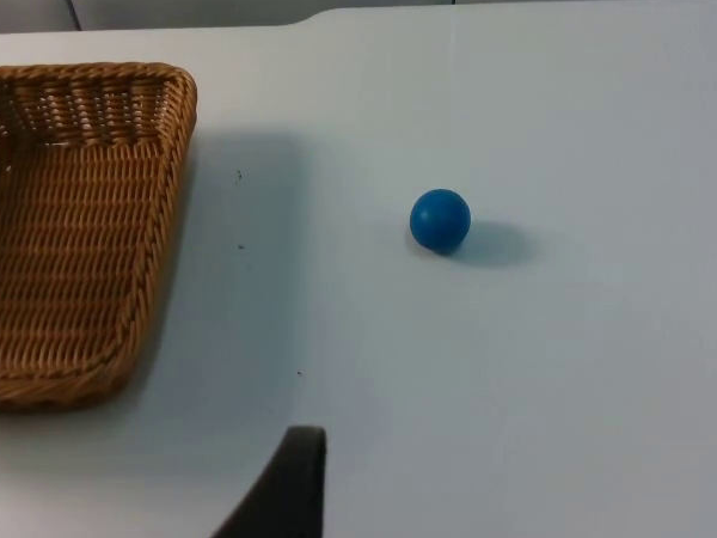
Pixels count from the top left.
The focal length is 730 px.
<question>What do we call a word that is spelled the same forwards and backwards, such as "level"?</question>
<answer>A word that reads the same in both directions is called a palindrome.</answer>
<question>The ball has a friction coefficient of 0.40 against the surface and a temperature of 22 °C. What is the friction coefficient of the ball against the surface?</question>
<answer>The ball's friction coefficient against the surface is 0.40.</answer>
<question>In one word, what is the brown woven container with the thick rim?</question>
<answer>Basket</answer>
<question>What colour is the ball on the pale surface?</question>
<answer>Blue</answer>
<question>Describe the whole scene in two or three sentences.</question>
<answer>A blue ball rests on a pale, mostly bare surface and casts a soft shadow to its right. A brown woven basket, partly cut off by the left edge, appears empty where its inside can be seen. A dark shape, probably part of the gripper, pokes in from the bottom.</answer>
<question>Which one is more distant from the lens: the point at (678,96) or the point at (167,468)?</question>
<answer>Seen from the camera, of the point at (678,96) and the point at (167,468) the further one is the point at (678,96).</answer>
<question>What's the camera's distance to the small blue ball located at (439,221)? [meters]</question>
<answer>From where the picture was taken, the small blue ball located at (439,221) is about 0.486 meters away.</answer>
<question>How far away does the point at (415,127) sit from the point where this was shot? [meters]</question>
<answer>The distance from the camera to the point at (415,127) is 0.592 meters.</answer>
<question>Estimate depth: the basket located at (153,251). [meters]</question>
<answer>The basket located at (153,251) sits 0.443 meters from the camera.</answer>
